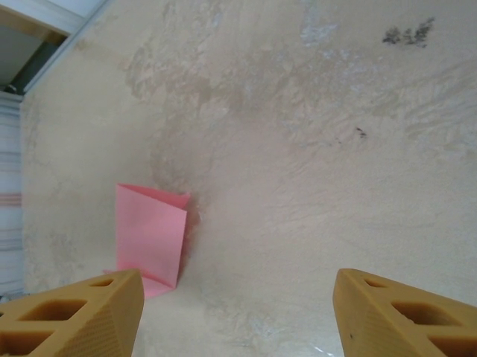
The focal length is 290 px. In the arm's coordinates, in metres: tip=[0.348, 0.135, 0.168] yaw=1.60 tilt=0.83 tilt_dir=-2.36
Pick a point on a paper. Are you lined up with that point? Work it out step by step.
Paper: pixel (151, 215)
Where the gripper would land if lowered vertically: (366, 240)
Gap right in the picture ≈ -0.223 m
Gap up in the picture ≈ 0.015 m
Picture right, in the arm's axes = (cos(yaw), sin(yaw)) = (cos(1.60), sin(1.60)) = (-0.029, 1.000)
Picture up, in the arm's axes = (-sin(yaw), cos(yaw)) = (-1.000, -0.029)
Move = gap right × picture right + gap up × picture up = -0.223 × (-0.029, 1.000) + 0.015 × (-1.000, -0.029) = (-0.009, -0.223) m
Goal = tip + move = (0.348, 0.135) + (-0.009, -0.223) = (0.339, -0.088) m
Distance to move = √((-0.009)² + (-0.223)²) = 0.223 m
Lined up (within 0.02 m)? 0.223 ≥ 0.02, so no
